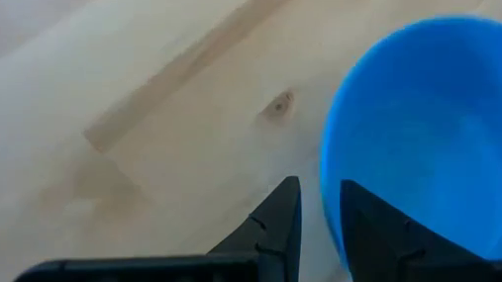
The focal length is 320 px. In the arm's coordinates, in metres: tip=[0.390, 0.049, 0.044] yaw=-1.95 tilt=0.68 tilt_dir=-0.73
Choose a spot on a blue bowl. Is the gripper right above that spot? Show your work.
Blue bowl: at (466, 129)
Going straight down, the gripper lands at: (297, 200)
Offset right in the image: about 0.084 m
Offset up in the image: about 0.036 m
Image right, in the arm's axes = (cos(yaw), sin(yaw)) = (cos(-1.95), sin(-1.95)) = (-0.370, -0.929)
Image up, in the arm's axes = (-sin(yaw), cos(yaw)) = (0.929, -0.370)
Move = offset right * image right + offset up * image up = 0.084 * (-0.370, -0.929) + 0.036 * (0.929, -0.370) = (0.002, -0.091) m
Target = tip + move = (0.390, 0.049) + (0.002, -0.091) = (0.392, -0.042) m
Length of the move = sqrt(0.002^2 + (-0.091)^2) = 0.091 m
Lined up (within 0.02 m)? 0.091 >= 0.02, so no
